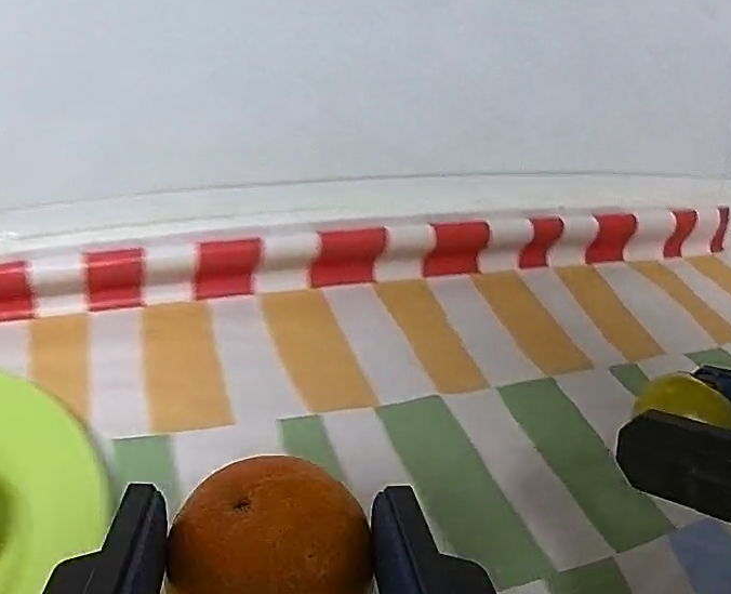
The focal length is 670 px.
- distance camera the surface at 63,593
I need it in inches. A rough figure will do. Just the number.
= 3
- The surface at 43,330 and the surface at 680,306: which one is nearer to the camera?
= surface at 43,330
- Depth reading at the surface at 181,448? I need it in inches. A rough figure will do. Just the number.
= 11
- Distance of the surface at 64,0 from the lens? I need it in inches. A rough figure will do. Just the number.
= 11
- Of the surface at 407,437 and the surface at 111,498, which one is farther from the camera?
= surface at 407,437
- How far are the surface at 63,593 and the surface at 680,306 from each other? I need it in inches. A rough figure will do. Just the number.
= 18
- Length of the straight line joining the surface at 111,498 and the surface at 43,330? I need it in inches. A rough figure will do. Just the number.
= 5
